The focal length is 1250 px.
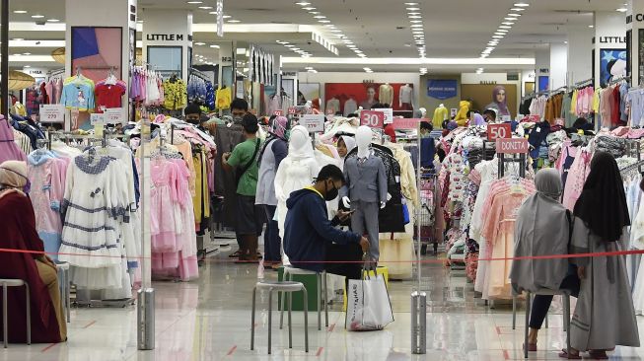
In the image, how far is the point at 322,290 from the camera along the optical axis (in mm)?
10586

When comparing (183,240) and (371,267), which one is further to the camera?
(183,240)

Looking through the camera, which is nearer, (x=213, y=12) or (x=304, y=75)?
(x=213, y=12)

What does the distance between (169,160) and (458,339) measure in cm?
431

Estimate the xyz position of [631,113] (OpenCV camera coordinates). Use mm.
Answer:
(4462, -959, 18078)

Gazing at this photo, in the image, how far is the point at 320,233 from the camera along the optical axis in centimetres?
880

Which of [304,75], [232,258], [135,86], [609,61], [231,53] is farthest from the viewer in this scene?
[304,75]

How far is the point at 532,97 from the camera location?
30.7m

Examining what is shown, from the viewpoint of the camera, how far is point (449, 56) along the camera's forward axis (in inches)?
1660

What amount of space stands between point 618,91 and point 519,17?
735cm

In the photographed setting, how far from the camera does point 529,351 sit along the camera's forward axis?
8.38 metres

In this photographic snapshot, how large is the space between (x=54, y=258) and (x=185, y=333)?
160 centimetres

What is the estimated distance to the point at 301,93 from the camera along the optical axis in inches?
1827

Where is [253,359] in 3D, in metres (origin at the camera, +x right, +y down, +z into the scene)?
(-0.44, 1.16, 8.13)

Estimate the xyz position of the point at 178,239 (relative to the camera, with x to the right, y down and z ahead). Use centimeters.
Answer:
(-140, 57, 1225)

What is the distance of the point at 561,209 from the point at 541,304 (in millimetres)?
669

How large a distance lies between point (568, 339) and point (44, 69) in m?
41.9

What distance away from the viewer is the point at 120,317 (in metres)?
10.0

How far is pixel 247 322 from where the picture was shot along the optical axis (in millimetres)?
9844

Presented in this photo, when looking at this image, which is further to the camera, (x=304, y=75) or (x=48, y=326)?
(x=304, y=75)

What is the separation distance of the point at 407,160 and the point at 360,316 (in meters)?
3.49

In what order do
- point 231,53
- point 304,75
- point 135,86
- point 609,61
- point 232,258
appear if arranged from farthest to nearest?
point 304,75, point 231,53, point 609,61, point 135,86, point 232,258

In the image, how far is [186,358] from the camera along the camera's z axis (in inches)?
320
